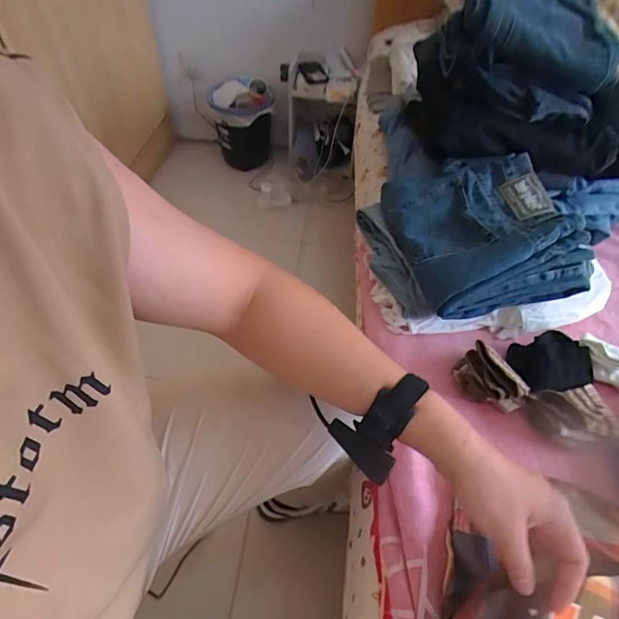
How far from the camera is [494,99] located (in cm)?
67.4

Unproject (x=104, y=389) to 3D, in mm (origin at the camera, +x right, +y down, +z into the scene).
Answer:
(-134, 52, 275)

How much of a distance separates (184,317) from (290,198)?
1.230m

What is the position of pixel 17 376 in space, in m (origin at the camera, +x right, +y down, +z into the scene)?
(-0.160, 0.037, 0.231)

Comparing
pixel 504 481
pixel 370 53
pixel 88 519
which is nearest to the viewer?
pixel 88 519

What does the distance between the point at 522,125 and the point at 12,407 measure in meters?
0.816

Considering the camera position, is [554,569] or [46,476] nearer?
[46,476]

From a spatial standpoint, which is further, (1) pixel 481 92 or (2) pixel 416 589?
(1) pixel 481 92

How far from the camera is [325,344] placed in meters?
0.383

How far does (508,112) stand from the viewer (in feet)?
2.322

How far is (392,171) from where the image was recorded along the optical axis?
2.822 feet

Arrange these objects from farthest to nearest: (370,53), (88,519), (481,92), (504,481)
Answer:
1. (370,53)
2. (481,92)
3. (504,481)
4. (88,519)

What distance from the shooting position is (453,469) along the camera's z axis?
1.199 ft

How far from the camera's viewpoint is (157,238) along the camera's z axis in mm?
304

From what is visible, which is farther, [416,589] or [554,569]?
[416,589]

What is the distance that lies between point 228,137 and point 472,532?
1.445 m

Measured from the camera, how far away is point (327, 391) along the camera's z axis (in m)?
0.407

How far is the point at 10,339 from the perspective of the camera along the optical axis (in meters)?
0.221

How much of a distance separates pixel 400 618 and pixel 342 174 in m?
1.427

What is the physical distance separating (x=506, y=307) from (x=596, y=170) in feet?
1.244

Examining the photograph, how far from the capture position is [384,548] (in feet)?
1.482

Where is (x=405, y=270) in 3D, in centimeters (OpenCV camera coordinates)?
(14.8, -6.0, 64.7)

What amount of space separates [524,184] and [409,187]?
180 mm
